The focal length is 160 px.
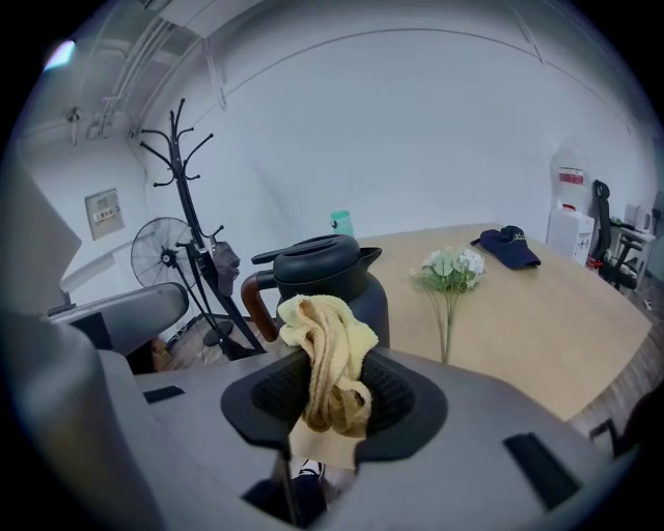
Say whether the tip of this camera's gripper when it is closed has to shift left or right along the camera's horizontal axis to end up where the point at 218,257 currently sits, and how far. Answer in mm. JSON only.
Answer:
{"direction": "left", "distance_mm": 555}

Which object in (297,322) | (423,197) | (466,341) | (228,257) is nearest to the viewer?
(297,322)

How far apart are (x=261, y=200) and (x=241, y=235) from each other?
15.51 inches

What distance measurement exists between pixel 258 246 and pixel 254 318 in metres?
1.226

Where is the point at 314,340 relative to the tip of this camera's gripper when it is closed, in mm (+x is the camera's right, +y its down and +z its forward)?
(-6, -6, -13)

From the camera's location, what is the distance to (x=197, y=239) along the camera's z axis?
63.1 centimetres

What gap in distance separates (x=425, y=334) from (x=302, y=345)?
0.277 metres

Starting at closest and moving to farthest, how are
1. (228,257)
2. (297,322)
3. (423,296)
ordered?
(297,322), (423,296), (228,257)

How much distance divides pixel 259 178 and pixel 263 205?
204mm

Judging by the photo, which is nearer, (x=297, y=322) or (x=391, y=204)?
(x=297, y=322)

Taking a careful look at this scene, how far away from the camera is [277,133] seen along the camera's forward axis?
854 mm

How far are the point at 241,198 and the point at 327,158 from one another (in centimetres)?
75.4

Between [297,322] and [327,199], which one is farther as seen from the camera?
[327,199]

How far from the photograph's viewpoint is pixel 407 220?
3.140 ft

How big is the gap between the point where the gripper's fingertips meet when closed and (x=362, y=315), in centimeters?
4.9

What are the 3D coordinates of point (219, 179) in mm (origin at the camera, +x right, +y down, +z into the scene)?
(-983, -740, 1064)

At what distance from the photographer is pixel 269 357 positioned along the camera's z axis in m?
0.079

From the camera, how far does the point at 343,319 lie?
0.100 metres

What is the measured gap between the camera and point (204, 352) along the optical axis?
4.667 feet

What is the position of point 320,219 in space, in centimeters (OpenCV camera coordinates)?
(-10.5, -33.2, 107.3)

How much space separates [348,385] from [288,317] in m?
0.058

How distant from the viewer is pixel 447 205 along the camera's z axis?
0.856m

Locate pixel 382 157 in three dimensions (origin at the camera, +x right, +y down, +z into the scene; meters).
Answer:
(0.286, -0.667, 0.824)

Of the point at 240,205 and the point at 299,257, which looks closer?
the point at 299,257

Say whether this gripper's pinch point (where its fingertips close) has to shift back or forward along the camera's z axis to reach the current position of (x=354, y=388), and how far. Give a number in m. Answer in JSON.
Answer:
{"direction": "back", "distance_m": 0.023}

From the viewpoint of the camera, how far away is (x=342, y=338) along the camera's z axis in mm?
95

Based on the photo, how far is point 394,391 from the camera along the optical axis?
65mm
